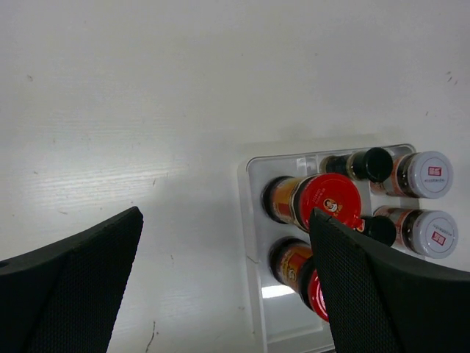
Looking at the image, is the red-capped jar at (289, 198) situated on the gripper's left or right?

right

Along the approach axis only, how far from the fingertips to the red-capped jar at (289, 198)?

10.1 cm

